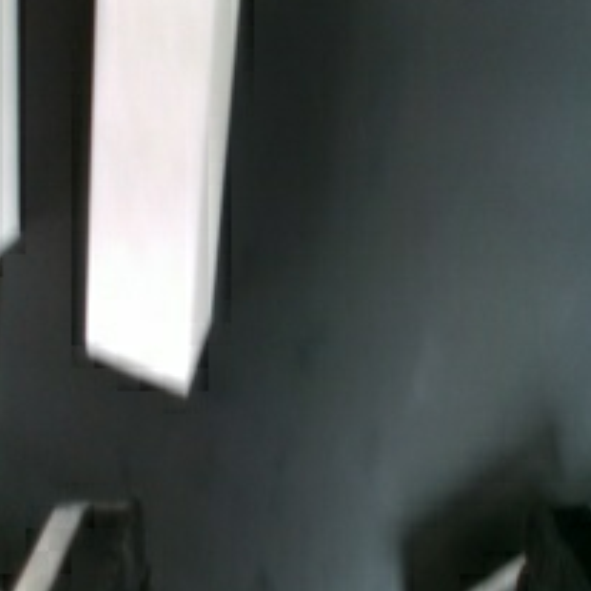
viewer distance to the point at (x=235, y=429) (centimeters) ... 17.7
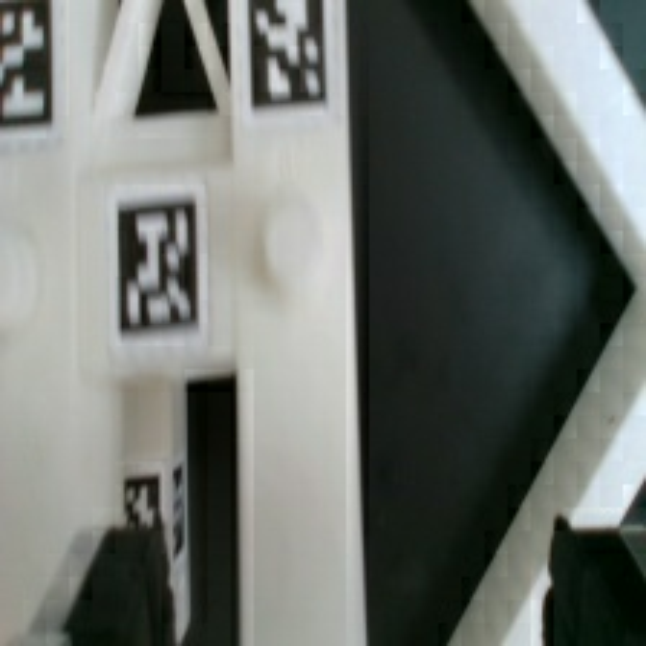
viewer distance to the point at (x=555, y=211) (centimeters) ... 22.2
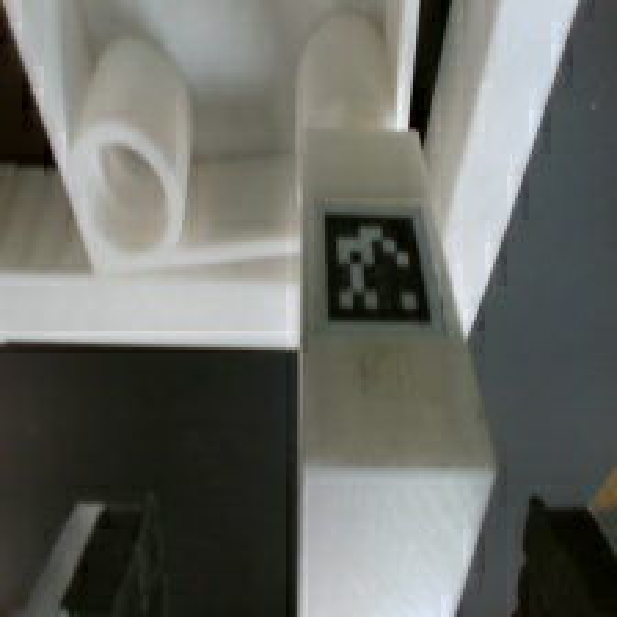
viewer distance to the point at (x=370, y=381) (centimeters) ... 7.5
